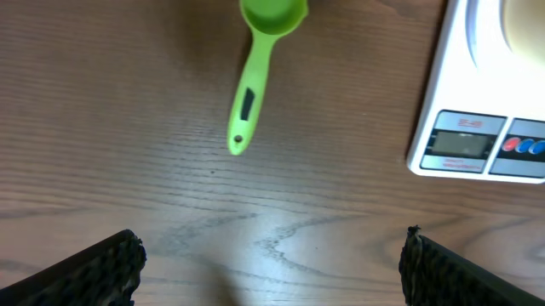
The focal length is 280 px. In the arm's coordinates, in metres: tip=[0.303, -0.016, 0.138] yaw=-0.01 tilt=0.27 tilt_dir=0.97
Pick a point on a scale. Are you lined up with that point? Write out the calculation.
Scale: at (479, 139)
Spot straight below the gripper: (247, 153)
Offset right in the image ≈ 0.203 m
Offset up in the image ≈ 0.013 m
Image right, in the arm's axes = (cos(yaw), sin(yaw)) = (cos(-0.01), sin(-0.01)) = (1.000, -0.010)
Image up, in the arm's axes = (-sin(yaw), cos(yaw)) = (0.010, 1.000)
Move = offset right · image right + offset up · image up = 0.203 · (1.000, -0.010) + 0.013 · (0.010, 1.000) = (0.203, 0.011) m
Goal = tip + move = (0.303, -0.016) + (0.203, 0.011) = (0.506, -0.005) m
Length of the move = √(0.203² + 0.011²) = 0.203 m
Lined up (within 0.02 m)? 0.203 ≥ 0.02, so no
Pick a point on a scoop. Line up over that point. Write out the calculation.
Scoop: at (273, 16)
Spot straight below the gripper: (247, 153)
Offset right in the image ≈ 0.019 m
Offset up in the image ≈ 0.104 m
Image right, in the arm's axes = (cos(yaw), sin(yaw)) = (cos(-0.01), sin(-0.01)) = (1.000, -0.010)
Image up, in the arm's axes = (-sin(yaw), cos(yaw)) = (0.010, 1.000)
Move = offset right · image right + offset up · image up = 0.019 · (1.000, -0.010) + 0.104 · (0.010, 1.000) = (0.020, 0.104) m
Goal = tip + move = (0.303, -0.016) + (0.020, 0.104) = (0.323, 0.088) m
Length of the move = √(0.020² + 0.104²) = 0.106 m
Already lined up (within 0.02 m)? 0.106 ≥ 0.02, so no
